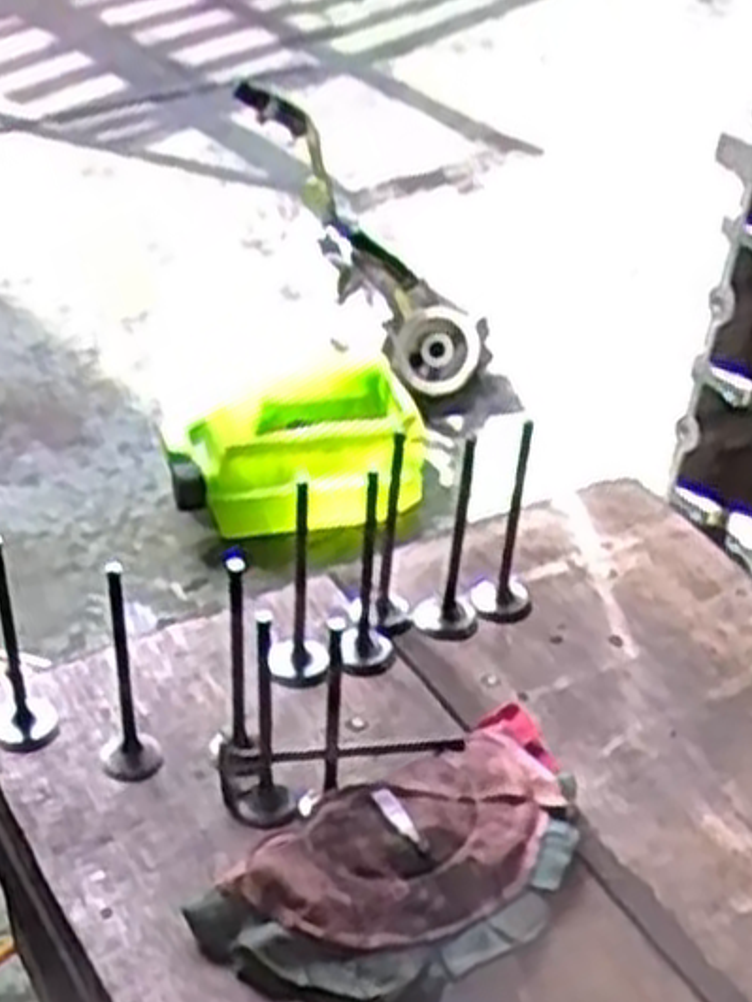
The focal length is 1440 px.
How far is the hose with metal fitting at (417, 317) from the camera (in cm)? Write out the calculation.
Endpoints: (233, 89), (473, 389)
Real span ≈ 35.8 cm
Span in pixels = sqrt((473 - 233)^2 + (389 - 89)^2) = 384 px
Depth = focal length * real span / span in pixels = 1440 * 35.8 / 384 = 134.2 cm
